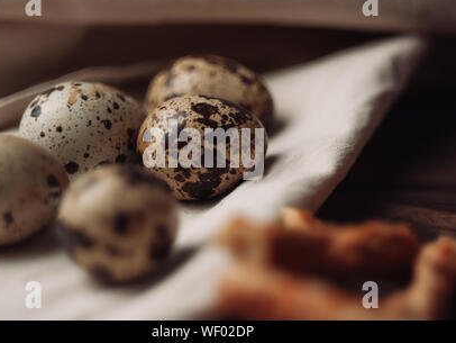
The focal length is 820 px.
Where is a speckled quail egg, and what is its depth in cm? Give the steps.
Location: (199, 146)
Endpoints: (137, 142), (265, 150)
Apparent size = sqrt((265 - 137)^2 + (150 - 142)^2) = 128 px
Physical size ≈ 3.0 cm
Distance from the camera = focal length * physical size / apparent size = 820 * 3.0 / 128 = 19.2 cm
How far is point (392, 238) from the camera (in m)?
0.157
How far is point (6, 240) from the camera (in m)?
0.175
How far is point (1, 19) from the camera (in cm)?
24.6
